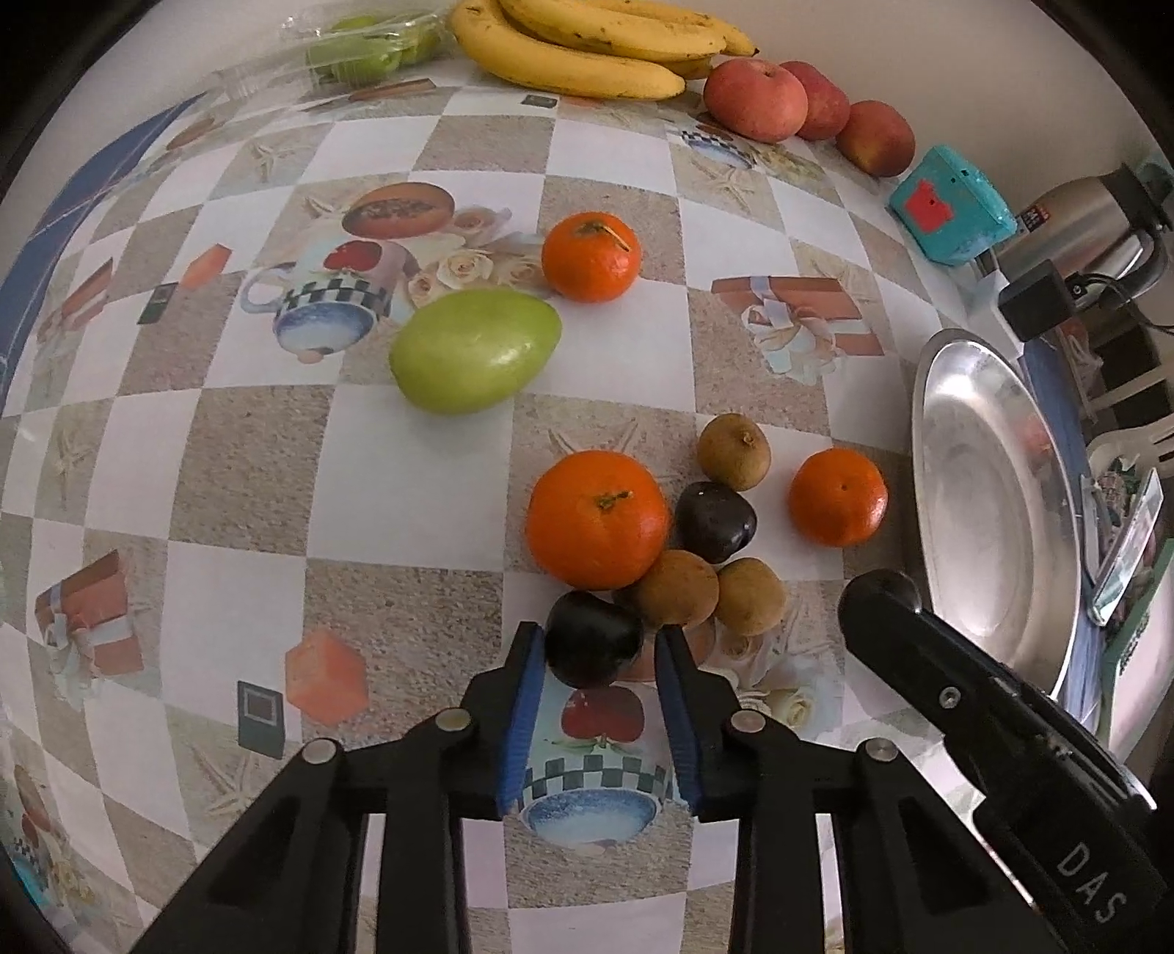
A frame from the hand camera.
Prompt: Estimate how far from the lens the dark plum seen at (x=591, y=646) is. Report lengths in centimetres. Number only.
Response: 12.0

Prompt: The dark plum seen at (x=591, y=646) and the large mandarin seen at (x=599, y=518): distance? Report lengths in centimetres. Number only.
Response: 3.5

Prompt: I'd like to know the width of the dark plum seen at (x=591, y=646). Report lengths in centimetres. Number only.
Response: 2.7

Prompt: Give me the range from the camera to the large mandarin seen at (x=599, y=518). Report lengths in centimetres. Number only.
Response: 11.5

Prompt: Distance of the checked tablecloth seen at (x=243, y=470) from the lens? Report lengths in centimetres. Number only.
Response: 12.4

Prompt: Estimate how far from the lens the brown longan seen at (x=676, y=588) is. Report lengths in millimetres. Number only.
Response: 128

